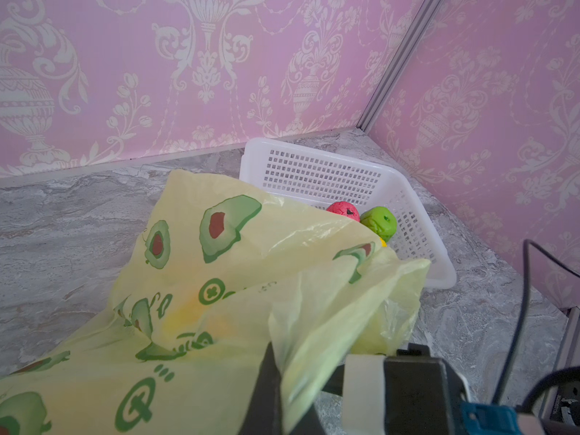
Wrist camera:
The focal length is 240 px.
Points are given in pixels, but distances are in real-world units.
A straight line from pixel x=43, y=56 to pixel x=302, y=180 would be 440 mm long.
The distance separating pixel x=355, y=75 and pixel x=403, y=262 is roughly 722 mm.
The depth of pixel x=302, y=180 is 528 mm.
Pixel x=524, y=227 appears at a camera distance of 651 mm.
The z-distance from the camera to pixel x=403, y=262 is 126 mm.
Looking through the camera, pixel x=355, y=75 is about 708 mm away.
The z-distance from the camera to pixel x=43, y=56 is 322 mm.
